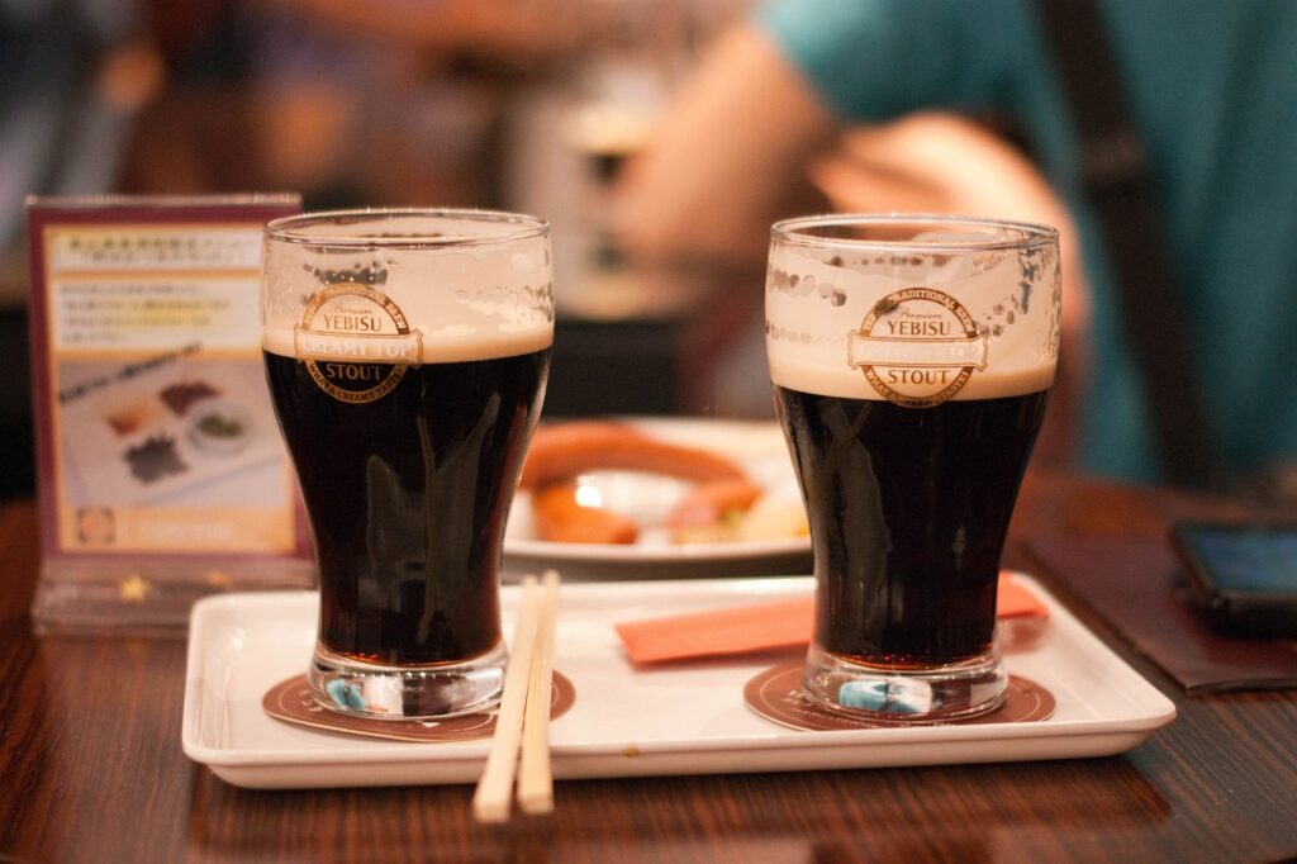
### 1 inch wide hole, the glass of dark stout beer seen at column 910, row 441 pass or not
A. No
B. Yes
A.

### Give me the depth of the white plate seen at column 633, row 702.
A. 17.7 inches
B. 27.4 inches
B.

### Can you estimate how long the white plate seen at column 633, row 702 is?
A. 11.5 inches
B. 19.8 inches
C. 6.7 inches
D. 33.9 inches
A.

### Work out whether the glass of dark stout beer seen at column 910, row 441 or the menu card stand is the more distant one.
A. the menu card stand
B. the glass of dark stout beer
A.

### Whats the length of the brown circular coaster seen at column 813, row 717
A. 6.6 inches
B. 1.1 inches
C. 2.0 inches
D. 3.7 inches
D.

